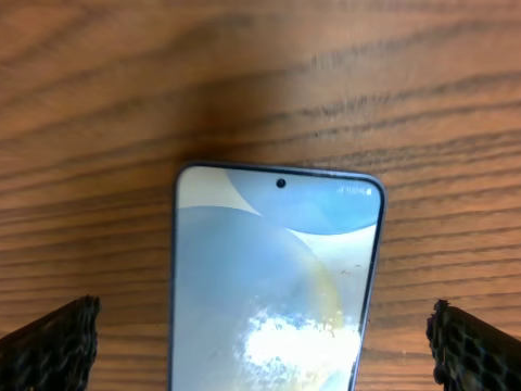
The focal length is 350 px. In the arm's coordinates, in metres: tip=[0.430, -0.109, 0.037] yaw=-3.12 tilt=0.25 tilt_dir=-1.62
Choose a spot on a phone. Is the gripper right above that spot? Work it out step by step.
Phone: at (278, 226)
Going straight down, the gripper lands at: (263, 267)
Gap right in the picture ≈ 0.004 m
Gap up in the picture ≈ 0.016 m
Picture right, in the arm's axes = (cos(yaw), sin(yaw)) = (cos(-3.12), sin(-3.12)) = (-1.000, -0.022)
Picture up, in the arm's axes = (-sin(yaw), cos(yaw)) = (0.022, -1.000)
Move = gap right × picture right + gap up × picture up = 0.004 × (-1.000, -0.022) + 0.016 × (0.022, -1.000) = (-0.004, -0.016) m
Target = tip + move = (0.430, -0.109) + (-0.004, -0.016) = (0.426, -0.125) m
Length of the move = √((-0.004)² + (-0.016)²) = 0.016 m
Lined up (within 0.02 m)? 0.016 < 0.02, so yes
